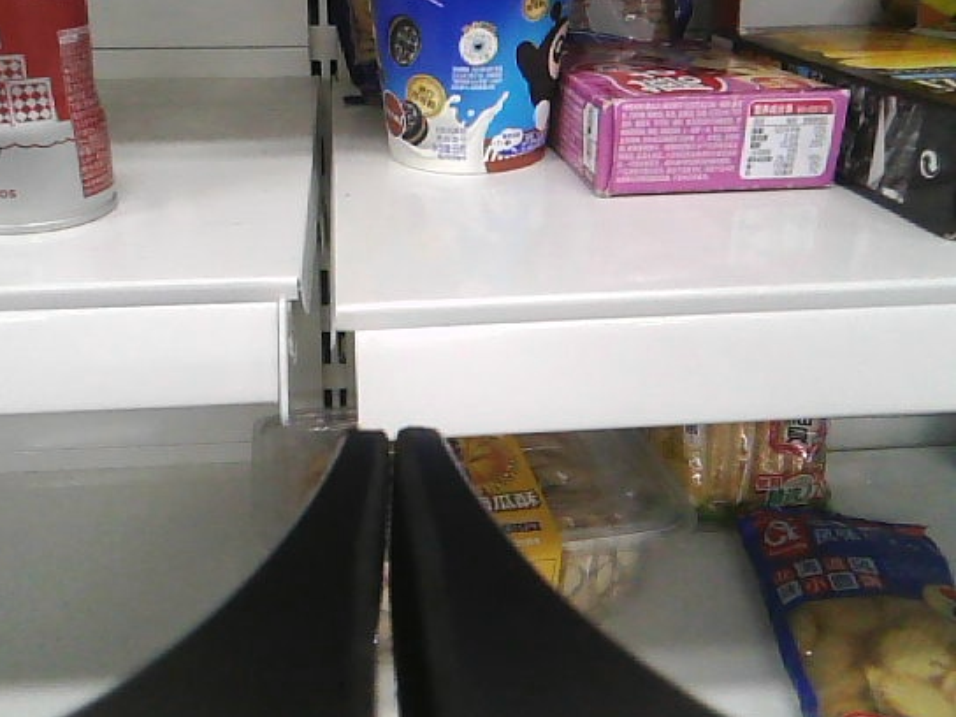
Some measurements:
Aligning the fingers with the blue cup seen at x=473, y=20, as seen in the wrist camera, takes a vertical move of five centimetres up.
Aiming the tool tip at the pink box seen at x=703, y=118 without moving forward requires eleven centimetres to the right and one centimetre up.
With respect to the fingers, the blue cup seen at x=473, y=20 is located on the right.
To be level with the pink box seen at x=703, y=118, the gripper must still advance twenty centimetres.
The camera sees the blue cup seen at x=473, y=20 at a depth of thirty-two centimetres.
